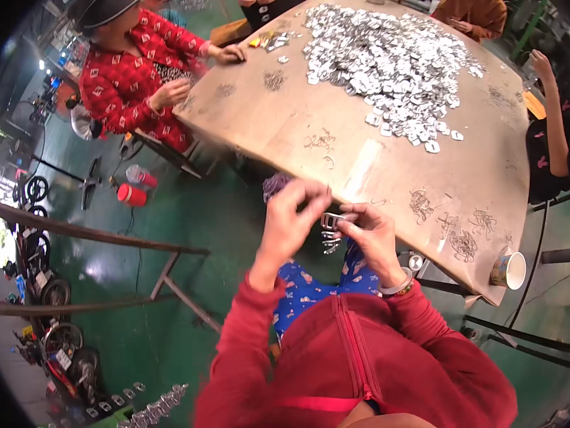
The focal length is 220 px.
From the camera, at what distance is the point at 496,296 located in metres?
0.349

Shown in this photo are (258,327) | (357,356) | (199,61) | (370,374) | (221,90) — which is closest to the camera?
(370,374)

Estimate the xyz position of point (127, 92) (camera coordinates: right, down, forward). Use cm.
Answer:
(-55.7, -41.8, 52.3)

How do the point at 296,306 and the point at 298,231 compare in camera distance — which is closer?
the point at 298,231

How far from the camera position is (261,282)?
0.303m

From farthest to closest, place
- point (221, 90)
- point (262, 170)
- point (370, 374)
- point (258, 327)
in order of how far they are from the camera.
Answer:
point (262, 170) > point (221, 90) > point (258, 327) > point (370, 374)

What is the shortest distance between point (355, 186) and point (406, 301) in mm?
283

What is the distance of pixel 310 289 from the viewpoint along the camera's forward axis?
0.585 metres

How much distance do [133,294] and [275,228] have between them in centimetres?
176.0

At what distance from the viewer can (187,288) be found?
4.332 ft

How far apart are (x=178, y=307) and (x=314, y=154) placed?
51.05 inches

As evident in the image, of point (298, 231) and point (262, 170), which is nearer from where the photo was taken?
point (298, 231)

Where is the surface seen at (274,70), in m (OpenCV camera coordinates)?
(-0.043, -0.472, 0.607)

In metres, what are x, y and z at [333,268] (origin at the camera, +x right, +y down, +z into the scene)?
(0.242, 0.270, 1.051)

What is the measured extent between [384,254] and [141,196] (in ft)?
5.766

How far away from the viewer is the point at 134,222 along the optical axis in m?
1.488

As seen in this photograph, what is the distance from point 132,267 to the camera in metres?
1.405

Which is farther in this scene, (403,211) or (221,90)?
(221,90)

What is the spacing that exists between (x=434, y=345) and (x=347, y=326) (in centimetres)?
15.6

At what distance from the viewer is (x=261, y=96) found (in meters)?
0.587

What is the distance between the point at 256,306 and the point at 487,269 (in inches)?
22.61

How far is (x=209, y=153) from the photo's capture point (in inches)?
58.47

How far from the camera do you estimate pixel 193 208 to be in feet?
4.751
